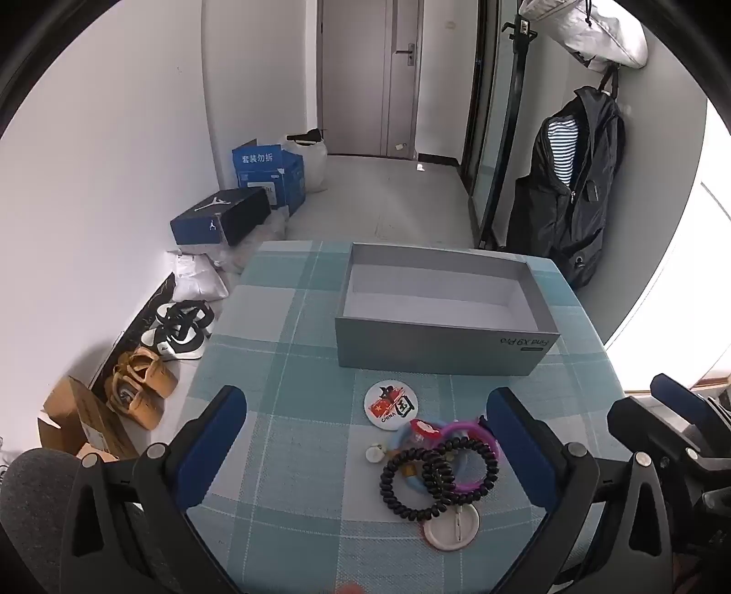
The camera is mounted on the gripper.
I'm curious how wide the round printed badge is. Roughly is fine. Tell me briefly.
Probably around 4 centimetres.

I'm trying to tell which is farther from the camera, the round printed badge or the grey box. Answer in a sentence.
The grey box is more distant.

What's the z-distance of the dark backpack from the camera? Roughly is fine. Tell me briefly.
Roughly 38 centimetres.

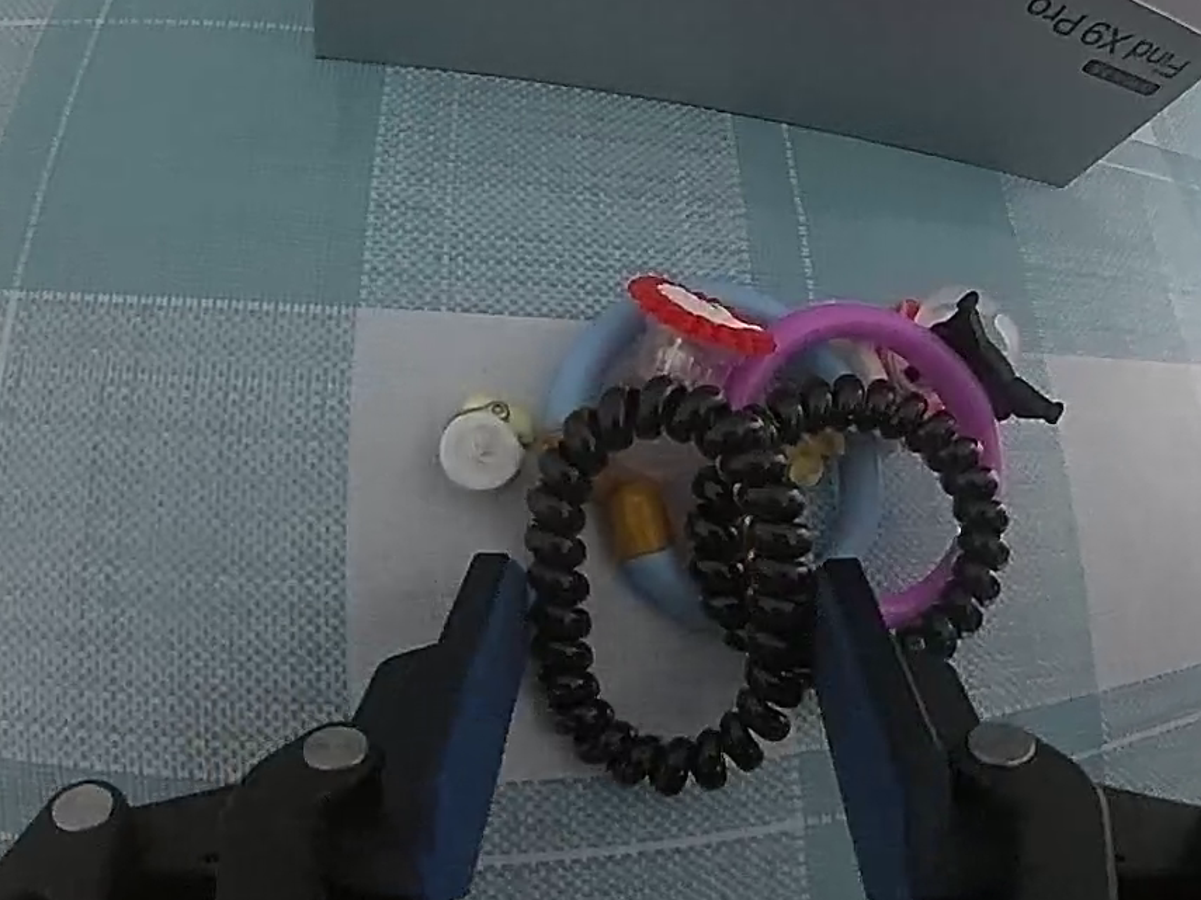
What's the z-distance of the small white charm from the camera? Roughly is fine. Tell me briefly.
Roughly 12 centimetres.

